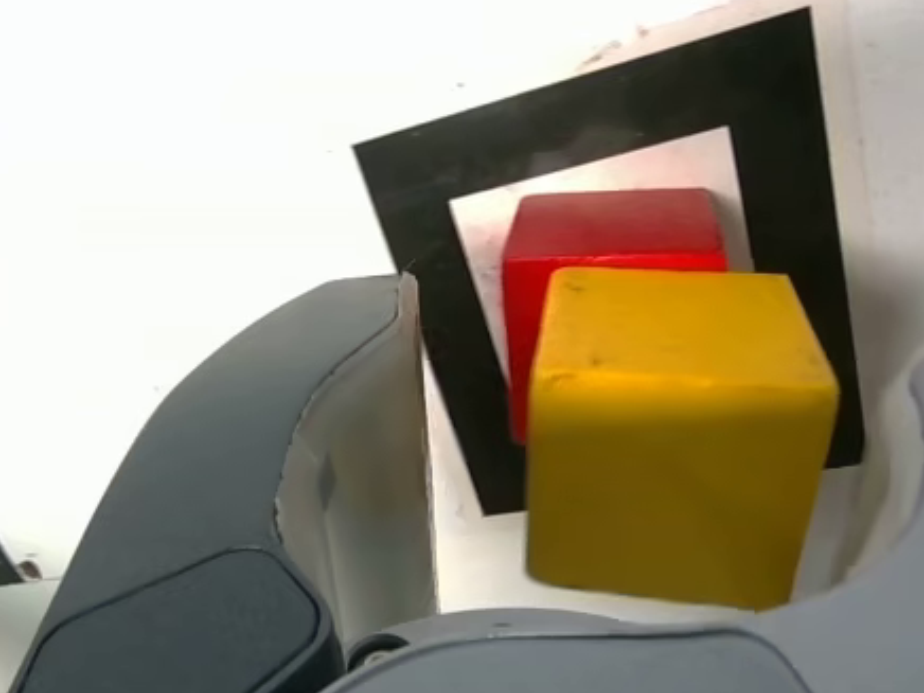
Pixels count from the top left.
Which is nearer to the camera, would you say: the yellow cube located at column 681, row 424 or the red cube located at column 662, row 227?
The yellow cube

